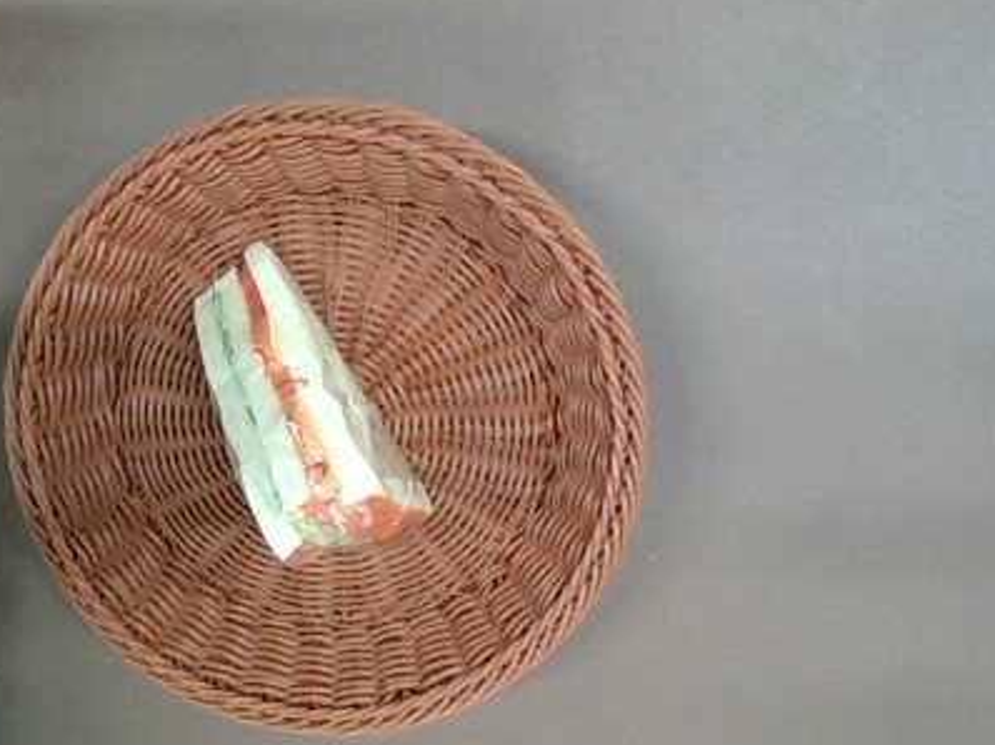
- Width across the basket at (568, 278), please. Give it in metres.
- 0.291 metres.
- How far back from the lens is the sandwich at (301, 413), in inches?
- 15.4 inches.
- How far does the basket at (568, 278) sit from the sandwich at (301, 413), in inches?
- 5.1 inches.
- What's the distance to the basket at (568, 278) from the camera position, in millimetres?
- 418 millimetres.
